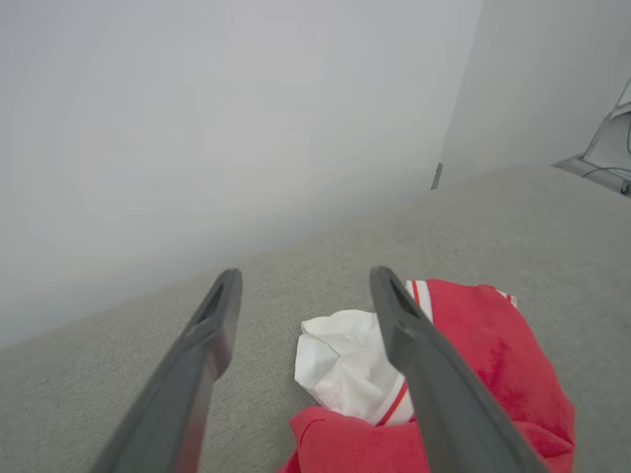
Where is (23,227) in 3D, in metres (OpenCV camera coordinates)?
(-0.352, -0.010, 0.369)

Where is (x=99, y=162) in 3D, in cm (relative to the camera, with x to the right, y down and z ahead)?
(-26.0, -8.9, 37.5)

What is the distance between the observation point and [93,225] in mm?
409

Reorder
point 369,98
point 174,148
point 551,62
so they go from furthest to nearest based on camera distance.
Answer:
point 551,62
point 369,98
point 174,148

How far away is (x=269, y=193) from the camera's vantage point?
0.52m

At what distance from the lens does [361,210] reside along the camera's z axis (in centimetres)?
65.0

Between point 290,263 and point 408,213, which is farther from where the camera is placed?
point 408,213

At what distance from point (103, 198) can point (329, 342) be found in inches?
13.07

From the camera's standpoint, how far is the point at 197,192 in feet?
1.50

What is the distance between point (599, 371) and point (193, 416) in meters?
0.39

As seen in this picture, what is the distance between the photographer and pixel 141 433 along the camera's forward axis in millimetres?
55

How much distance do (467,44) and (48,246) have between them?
0.73 meters

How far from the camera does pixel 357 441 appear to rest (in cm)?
18.9

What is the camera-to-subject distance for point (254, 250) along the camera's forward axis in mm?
562

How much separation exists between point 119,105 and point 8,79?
0.332 feet

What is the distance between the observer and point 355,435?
0.19 meters

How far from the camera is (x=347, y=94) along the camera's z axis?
0.50 metres

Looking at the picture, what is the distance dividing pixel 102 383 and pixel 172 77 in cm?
33.2

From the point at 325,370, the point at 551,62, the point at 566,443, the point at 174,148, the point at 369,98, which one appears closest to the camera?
the point at 566,443

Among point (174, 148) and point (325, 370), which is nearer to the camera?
point (325, 370)

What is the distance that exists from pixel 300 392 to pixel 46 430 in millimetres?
210

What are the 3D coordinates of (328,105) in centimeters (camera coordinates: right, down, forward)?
(2.0, -20.2, 49.2)
